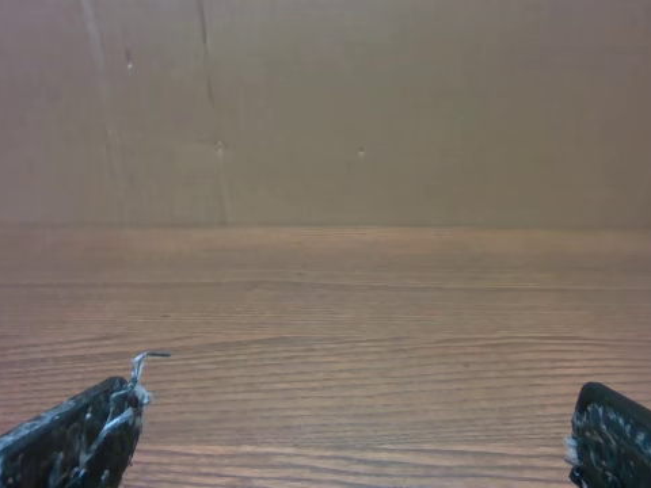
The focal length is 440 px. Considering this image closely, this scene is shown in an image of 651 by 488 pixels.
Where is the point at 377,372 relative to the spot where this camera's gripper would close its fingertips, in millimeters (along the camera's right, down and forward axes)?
(36, 71, 266)

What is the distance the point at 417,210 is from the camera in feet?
2.024

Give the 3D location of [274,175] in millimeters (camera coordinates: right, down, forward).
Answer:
(-68, -94, 613)

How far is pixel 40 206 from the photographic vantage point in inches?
26.10

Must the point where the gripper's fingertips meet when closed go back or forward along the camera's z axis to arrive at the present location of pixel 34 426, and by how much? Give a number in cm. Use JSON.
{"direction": "back", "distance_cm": 2.1}

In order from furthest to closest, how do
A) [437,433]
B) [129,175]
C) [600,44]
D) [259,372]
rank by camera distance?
[129,175], [600,44], [259,372], [437,433]

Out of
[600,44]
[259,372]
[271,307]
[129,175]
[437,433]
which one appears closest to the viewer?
[437,433]

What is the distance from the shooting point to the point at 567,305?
0.429 m

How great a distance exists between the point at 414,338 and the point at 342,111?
0.315m

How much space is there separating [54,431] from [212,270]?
0.461m

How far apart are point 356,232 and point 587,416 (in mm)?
523

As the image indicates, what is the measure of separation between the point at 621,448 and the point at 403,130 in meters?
0.533

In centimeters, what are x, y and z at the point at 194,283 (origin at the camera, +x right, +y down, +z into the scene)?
(-14.3, 4.4, 50.2)

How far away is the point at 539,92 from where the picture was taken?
0.535 metres

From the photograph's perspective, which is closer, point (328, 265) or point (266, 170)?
point (328, 265)

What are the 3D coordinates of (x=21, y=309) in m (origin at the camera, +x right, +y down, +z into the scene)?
(-0.306, 0.067, 0.470)

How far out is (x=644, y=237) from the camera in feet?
1.832

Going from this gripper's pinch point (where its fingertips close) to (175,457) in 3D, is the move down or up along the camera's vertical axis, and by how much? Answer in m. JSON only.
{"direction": "down", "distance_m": 0.107}

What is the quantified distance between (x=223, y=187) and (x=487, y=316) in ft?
1.293

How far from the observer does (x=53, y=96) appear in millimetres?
594

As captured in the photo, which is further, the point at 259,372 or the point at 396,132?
the point at 396,132

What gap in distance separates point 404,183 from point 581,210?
0.840 ft

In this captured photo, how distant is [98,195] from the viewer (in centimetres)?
64.8

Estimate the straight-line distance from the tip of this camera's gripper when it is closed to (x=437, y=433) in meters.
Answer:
0.241

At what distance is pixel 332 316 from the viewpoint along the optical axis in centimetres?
43.3

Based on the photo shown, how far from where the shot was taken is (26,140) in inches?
24.46

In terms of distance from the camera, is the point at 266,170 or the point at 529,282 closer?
the point at 529,282
